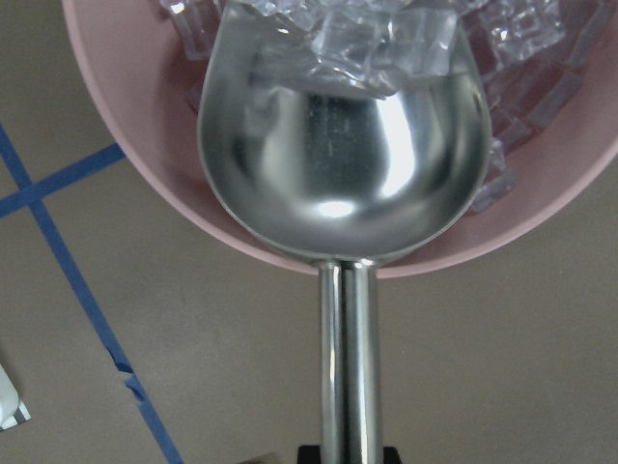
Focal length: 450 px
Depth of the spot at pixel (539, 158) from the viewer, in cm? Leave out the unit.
16.6

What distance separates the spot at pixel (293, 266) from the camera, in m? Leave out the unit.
0.150

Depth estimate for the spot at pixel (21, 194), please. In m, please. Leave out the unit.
0.265

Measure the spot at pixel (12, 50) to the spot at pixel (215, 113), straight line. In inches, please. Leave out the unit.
6.8

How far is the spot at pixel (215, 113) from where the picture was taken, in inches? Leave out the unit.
6.2

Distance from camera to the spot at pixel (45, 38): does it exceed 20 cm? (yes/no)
Yes

